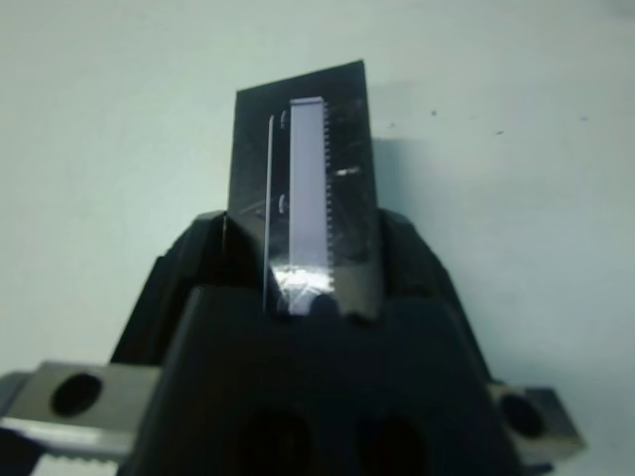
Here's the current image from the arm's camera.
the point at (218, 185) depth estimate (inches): 7.0
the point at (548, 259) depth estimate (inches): 4.9
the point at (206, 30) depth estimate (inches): 8.1
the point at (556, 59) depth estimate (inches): 5.5
